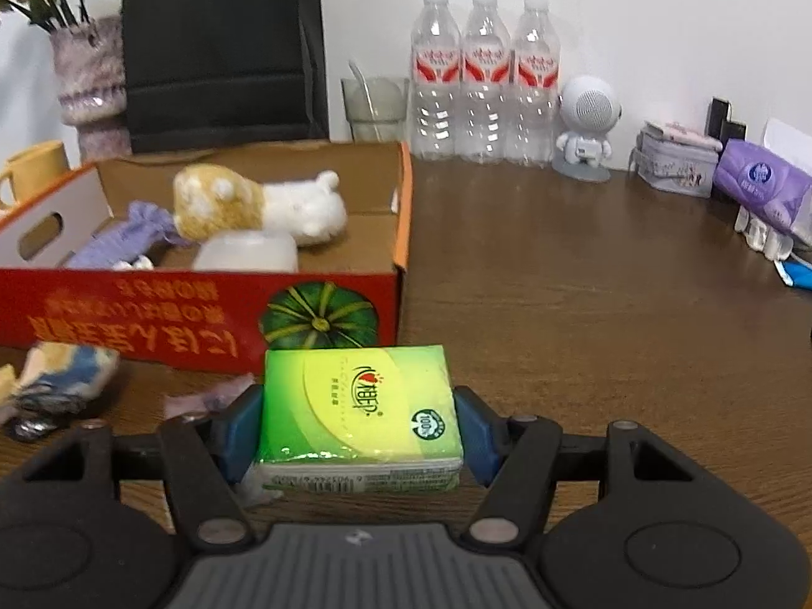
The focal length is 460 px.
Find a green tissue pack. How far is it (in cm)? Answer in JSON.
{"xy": [350, 419], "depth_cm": 11.8}
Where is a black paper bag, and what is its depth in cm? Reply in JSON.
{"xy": [222, 18], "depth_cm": 46.5}
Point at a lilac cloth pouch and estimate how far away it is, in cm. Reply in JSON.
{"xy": [149, 226], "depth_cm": 36.4}
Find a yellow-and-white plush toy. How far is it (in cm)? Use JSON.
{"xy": [215, 200], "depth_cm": 30.5}
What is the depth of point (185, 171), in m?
0.304
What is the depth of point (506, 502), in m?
0.063
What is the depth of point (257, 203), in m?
0.339
